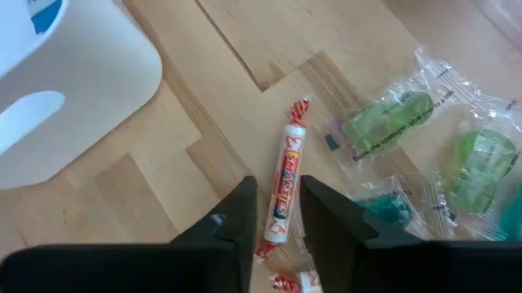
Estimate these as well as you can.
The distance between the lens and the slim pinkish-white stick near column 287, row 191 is 14.0 cm.
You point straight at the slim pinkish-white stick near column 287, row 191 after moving 0.4 cm to the right and 1.7 cm down.
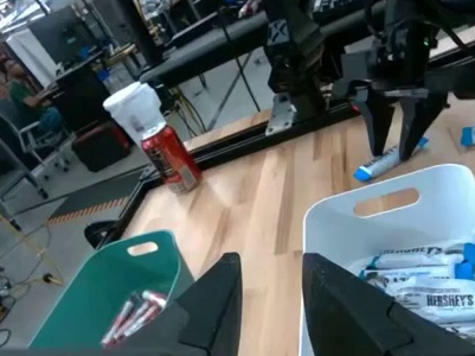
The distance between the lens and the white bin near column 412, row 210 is 33.7 cm.
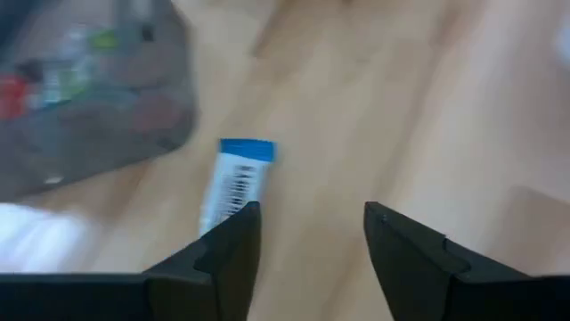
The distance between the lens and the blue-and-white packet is 16.4 cm.
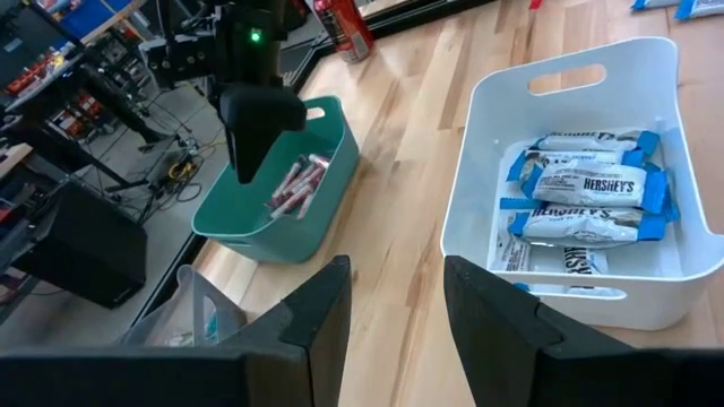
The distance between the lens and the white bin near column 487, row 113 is 32.4 cm.
